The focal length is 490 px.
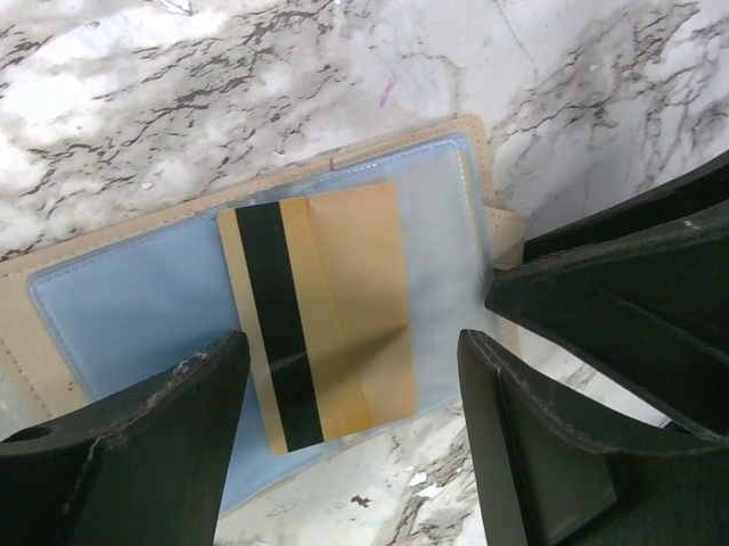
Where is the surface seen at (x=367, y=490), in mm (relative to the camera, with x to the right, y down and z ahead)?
(1, 88, 196)

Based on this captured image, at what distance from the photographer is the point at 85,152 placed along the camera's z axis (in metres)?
0.13

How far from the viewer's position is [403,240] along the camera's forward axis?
0.559 feet

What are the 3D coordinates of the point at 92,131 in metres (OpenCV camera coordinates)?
(-0.070, -0.037, 0.129)

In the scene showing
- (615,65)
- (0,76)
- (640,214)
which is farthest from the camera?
(615,65)

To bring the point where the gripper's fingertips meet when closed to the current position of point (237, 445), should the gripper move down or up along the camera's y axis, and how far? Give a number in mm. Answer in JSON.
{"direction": "down", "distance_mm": 37}

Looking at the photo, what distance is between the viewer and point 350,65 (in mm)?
152

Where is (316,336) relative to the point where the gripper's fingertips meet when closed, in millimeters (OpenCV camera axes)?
(-13, 0, 15)

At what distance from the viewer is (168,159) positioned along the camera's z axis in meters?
0.14

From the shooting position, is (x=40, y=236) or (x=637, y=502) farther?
(x=40, y=236)

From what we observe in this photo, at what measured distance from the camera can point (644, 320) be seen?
0.466 feet

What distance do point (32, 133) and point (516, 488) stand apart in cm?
13.8

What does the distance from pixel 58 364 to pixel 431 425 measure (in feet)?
0.44

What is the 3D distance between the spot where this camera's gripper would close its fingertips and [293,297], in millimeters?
26

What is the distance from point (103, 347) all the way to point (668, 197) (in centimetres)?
18.2

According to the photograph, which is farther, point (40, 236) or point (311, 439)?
point (311, 439)

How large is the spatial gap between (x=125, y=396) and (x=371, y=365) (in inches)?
3.75

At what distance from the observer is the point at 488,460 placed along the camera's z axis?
11.1 cm

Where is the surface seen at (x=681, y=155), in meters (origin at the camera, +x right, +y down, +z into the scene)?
(0.147, -0.055, 0.223)

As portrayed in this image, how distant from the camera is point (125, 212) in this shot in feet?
0.45

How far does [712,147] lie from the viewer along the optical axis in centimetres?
23.0

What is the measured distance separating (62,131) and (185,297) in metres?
0.05

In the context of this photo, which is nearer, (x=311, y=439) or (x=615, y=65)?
(x=311, y=439)

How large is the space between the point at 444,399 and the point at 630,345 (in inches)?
3.01

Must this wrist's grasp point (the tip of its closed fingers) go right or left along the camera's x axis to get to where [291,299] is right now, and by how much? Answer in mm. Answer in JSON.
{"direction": "left", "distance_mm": 21}

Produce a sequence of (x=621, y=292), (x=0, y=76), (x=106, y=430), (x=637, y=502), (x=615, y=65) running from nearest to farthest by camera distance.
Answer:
(x=637, y=502) < (x=106, y=430) < (x=0, y=76) < (x=621, y=292) < (x=615, y=65)

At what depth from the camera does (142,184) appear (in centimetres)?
13.7
